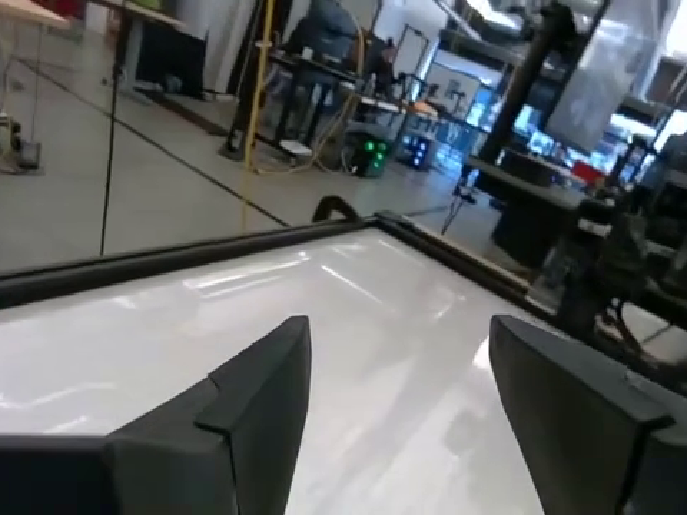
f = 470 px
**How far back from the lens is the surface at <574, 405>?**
About 0.070m from the camera.

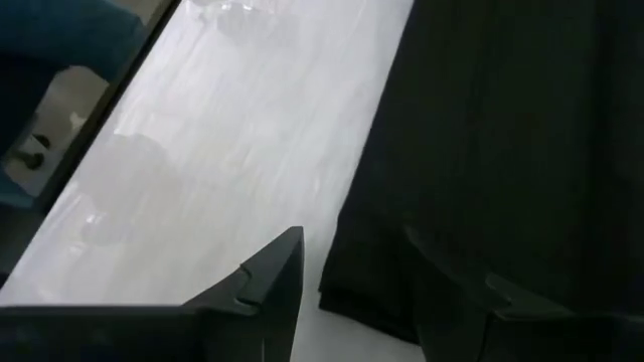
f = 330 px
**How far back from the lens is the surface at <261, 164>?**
About 0.132m from the camera.

